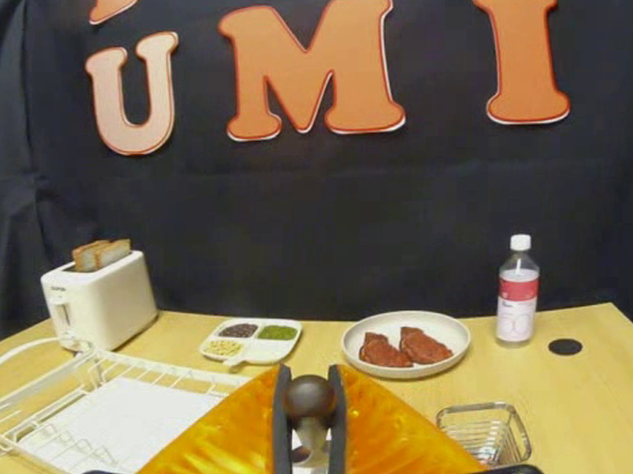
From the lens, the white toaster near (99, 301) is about 25.4 inches away.
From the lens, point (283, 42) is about 30.3 inches away.
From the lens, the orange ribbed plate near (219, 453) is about 3.7 inches away.
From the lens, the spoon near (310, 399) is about 4.6 inches away.
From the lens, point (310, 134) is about 31.6 inches away.
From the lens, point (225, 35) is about 31.6 inches away.
